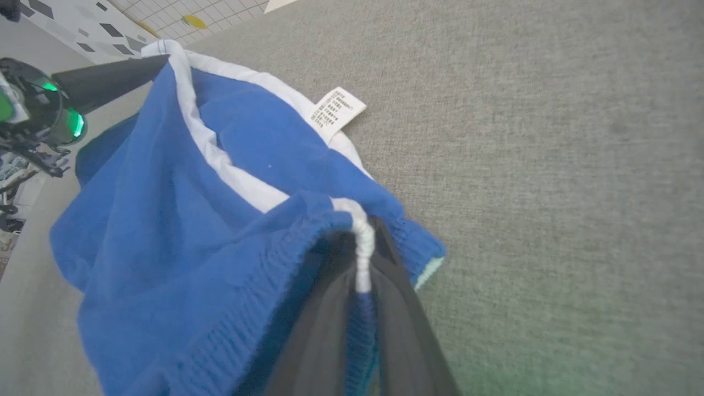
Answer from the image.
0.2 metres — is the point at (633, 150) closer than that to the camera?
Yep
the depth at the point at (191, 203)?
0.139 metres
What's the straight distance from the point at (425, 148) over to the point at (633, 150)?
0.068 metres
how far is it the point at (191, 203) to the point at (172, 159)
0.036 metres
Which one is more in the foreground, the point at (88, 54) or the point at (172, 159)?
The point at (172, 159)
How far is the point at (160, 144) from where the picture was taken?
0.154 metres
